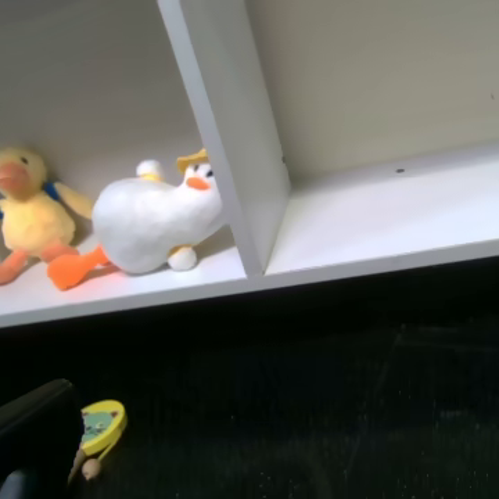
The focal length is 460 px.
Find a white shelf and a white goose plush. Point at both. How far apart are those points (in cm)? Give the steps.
White shelf: pixel (481, 208), depth ≈ 33.5 cm
White goose plush: pixel (151, 219), depth ≈ 34.1 cm
Gap in the image plane ≈ 24.6 cm
Depth gap = 34.1 − 33.5 = 0.6 cm
Total distance = √(gap in the image plane² + depth gap²) = √(24.6² + 0.6²) = 24.6 cm
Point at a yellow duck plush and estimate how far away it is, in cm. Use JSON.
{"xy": [20, 208], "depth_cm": 43.6}
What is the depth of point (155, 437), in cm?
33.1
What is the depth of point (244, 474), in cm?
28.5
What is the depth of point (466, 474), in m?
0.251
